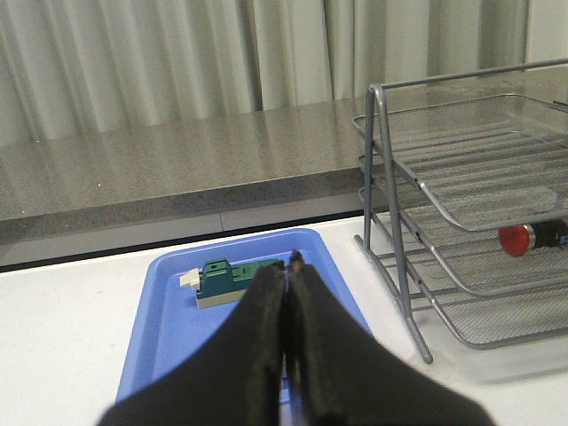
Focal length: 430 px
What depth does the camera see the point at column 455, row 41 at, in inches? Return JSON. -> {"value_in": 51.6}
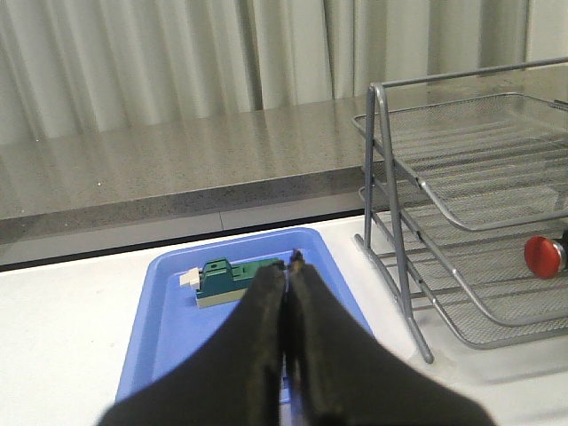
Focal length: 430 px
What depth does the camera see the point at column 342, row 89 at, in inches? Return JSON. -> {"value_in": 51.3}
